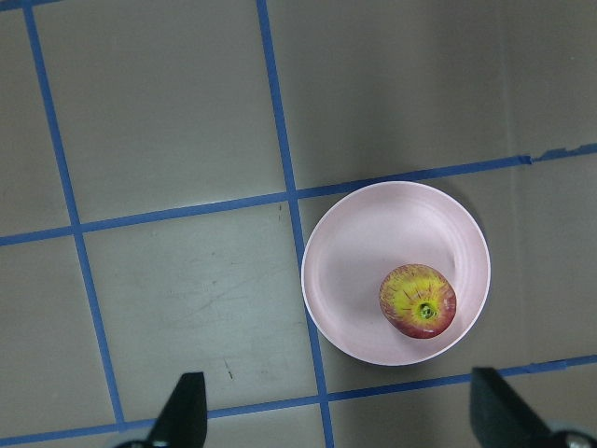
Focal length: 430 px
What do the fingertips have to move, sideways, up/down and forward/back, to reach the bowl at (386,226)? Right: 81 mm; up: 23 mm; forward: 315 mm
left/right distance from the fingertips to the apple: Right: 98 mm
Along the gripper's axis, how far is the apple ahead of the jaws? 248 mm
